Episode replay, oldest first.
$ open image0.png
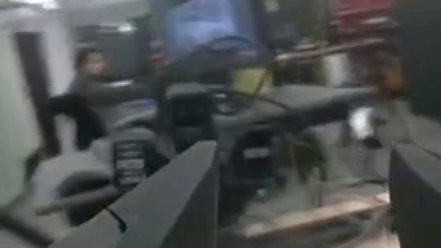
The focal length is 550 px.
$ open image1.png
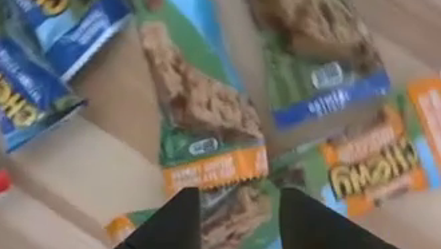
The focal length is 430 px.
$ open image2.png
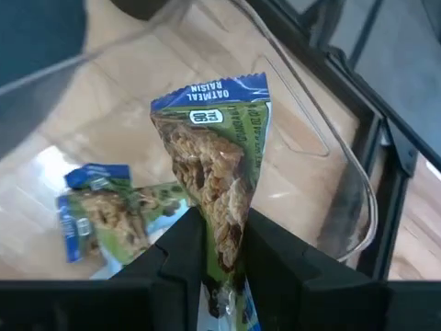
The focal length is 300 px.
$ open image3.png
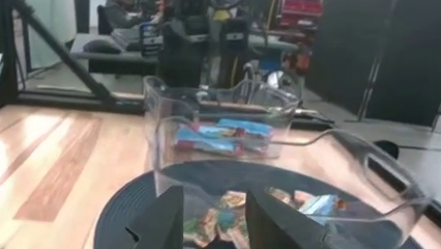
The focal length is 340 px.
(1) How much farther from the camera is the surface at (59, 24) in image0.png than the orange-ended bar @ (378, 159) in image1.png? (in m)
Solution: 4.28 m
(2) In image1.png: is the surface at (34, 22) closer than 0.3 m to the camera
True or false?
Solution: True
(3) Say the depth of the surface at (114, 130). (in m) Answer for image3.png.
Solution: About 0.64 m
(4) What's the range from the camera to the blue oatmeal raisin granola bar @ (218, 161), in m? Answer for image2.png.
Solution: About 0.10 m
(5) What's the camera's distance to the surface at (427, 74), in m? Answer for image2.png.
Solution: About 2.33 m
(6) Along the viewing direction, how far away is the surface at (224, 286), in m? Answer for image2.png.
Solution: About 0.09 m
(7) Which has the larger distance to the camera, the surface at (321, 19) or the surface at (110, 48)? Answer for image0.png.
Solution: The surface at (321, 19)
